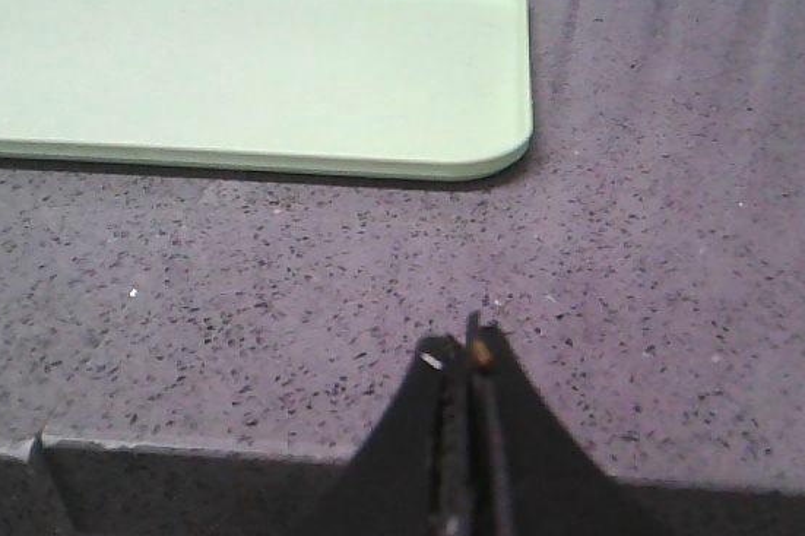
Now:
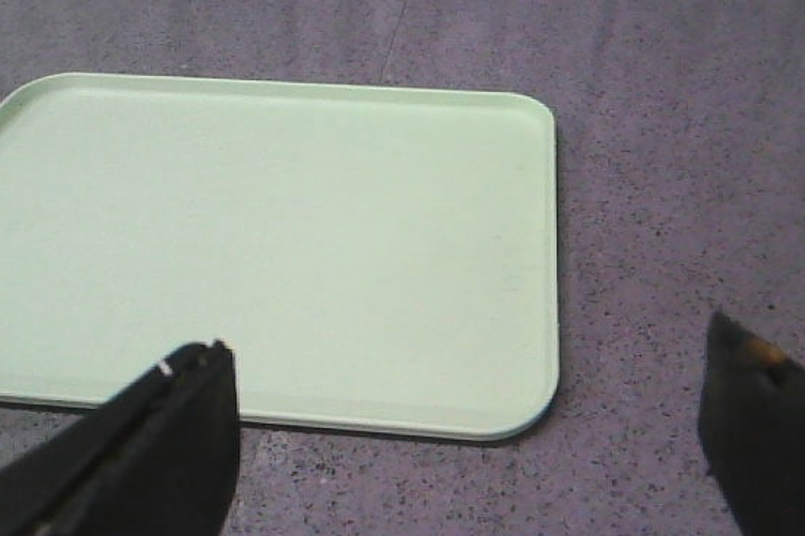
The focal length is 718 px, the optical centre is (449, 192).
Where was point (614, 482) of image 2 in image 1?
[592, 213]
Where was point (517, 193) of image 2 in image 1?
[489, 40]
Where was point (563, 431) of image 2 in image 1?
[537, 182]
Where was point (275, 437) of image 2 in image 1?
[225, 184]
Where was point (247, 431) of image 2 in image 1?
[195, 180]
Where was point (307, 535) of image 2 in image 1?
[256, 246]
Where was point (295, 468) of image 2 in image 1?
[247, 203]
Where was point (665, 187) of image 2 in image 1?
[638, 40]
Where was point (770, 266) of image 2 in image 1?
[747, 85]
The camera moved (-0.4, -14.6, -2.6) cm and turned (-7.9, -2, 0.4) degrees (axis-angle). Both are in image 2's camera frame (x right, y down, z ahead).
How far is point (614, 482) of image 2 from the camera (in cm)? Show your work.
Same point in image 1: (592, 213)
Lens distortion: small
Without the rotation = (592, 213) rotated by (7.9, 2, -0.4) degrees = (619, 112)
Parallax in y = 112 − 482 = -370 px
Pixels from centre = 112 − 192 = -80 px
Depth = (focal length × move down − pixels from centre × move ahead) ÷ parallax = (718 × (-14.6) − (-80) × (-2.6)) ÷ (-370) = (-10482.8 − 208) ÷ (-370) = -10690.8 ÷ (-370) = 28.9 cm
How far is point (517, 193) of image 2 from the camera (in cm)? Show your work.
Same point in image 1: (489, 40)
Lens distortion: small
Without the rotation = (489, 40) rotated by (7.9, 2, -0.4) degrees = (515, -68)
Parallax in y = -68 − 193 = -261 px
Pixels from centre = -68 − 192 = -260 px
Depth = (focal length × move down − pixels from centre × move ahead) ÷ parallax = (718 × (-14.6) − (-260) × (-2.6)) ÷ (-261) = (-10482.8 − 676) ÷ (-261) = -11158.8 ÷ (-261) = 42.8 cm
